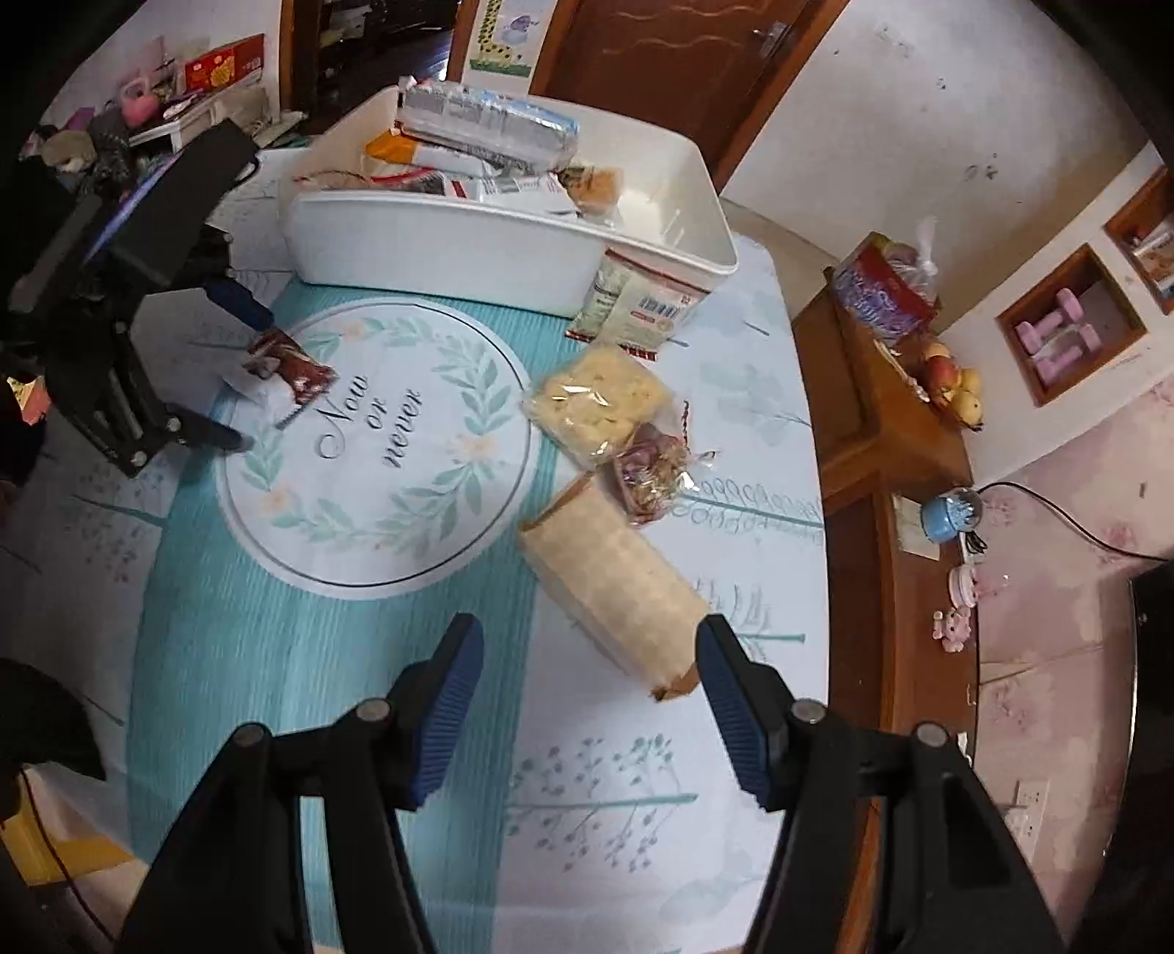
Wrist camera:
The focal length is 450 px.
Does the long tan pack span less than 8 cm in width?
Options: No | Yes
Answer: Yes
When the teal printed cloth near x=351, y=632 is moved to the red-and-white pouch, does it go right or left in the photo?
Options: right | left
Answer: right
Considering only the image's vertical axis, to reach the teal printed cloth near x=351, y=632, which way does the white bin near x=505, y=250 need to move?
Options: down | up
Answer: down
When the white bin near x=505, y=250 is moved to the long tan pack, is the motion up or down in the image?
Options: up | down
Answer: down
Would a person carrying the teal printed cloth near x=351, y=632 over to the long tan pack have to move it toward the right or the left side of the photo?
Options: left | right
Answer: right
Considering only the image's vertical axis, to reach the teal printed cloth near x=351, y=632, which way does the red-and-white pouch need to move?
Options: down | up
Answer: down
